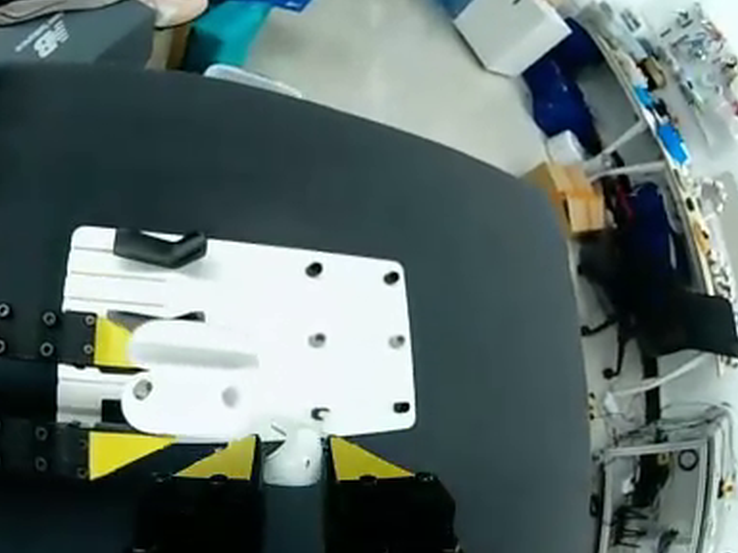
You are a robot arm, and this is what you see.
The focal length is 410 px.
Estimate how far the spot at x=477, y=319 lies from the spot at x=183, y=6 in the physical scene. Give it in cm. Number only. 77.7
checking depth order, the white board near x=306, y=308 or the case near x=187, y=369 nearer the camera? case
In this photo, does the spot at x=477, y=319 lie less than 30 centimetres from the point the shot was taken from? Reply YES or NO. NO
Do you think the spot at x=587, y=459 or the spot at x=567, y=20 is closer to the camera? spot at x=587, y=459
